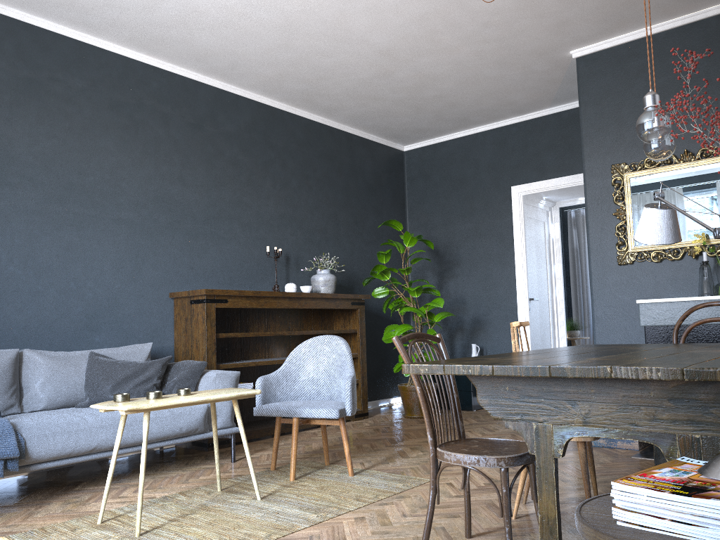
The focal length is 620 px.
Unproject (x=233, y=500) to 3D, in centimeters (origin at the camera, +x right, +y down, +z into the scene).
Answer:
(-64, 111, 313)

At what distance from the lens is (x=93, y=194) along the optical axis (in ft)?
14.5

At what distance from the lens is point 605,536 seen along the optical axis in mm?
1126

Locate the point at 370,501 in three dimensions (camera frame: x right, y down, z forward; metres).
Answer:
(0.05, 1.08, 3.02)

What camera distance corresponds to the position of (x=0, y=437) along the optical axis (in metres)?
2.97

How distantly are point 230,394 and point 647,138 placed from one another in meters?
2.13

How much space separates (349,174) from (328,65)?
1.66 meters

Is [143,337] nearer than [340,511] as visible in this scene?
No

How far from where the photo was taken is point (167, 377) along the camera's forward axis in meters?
4.00

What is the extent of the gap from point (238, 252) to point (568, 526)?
11.9 feet

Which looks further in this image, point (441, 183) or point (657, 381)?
point (441, 183)

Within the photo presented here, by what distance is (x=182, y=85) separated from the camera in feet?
16.6

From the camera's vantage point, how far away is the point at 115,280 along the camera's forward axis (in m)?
4.49

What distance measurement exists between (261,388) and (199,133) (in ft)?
8.01

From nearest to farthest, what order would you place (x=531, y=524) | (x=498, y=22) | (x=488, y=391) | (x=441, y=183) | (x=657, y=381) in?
1. (x=657, y=381)
2. (x=488, y=391)
3. (x=531, y=524)
4. (x=498, y=22)
5. (x=441, y=183)

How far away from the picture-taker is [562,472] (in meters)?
3.50

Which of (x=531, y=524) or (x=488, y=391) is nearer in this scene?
(x=488, y=391)

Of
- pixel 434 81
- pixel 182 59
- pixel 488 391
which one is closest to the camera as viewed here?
pixel 488 391

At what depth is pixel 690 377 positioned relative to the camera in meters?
1.43

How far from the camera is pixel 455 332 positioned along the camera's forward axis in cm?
690

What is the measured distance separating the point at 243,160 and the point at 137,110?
1.04 meters

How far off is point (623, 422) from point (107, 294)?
3.73 m

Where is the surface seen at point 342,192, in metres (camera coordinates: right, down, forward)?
(-0.18, -0.92, 6.52)
